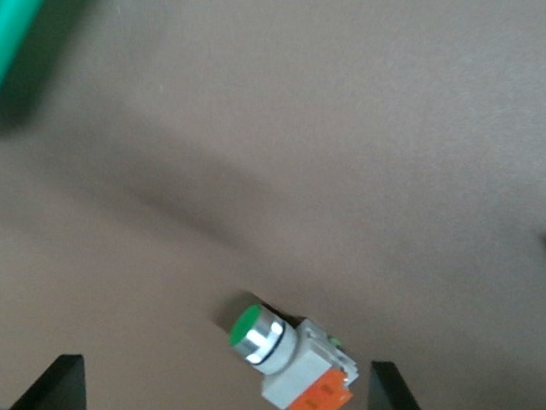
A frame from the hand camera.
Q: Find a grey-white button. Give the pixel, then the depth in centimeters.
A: (289,364), 23.4 cm
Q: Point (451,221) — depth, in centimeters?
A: 23.8 cm
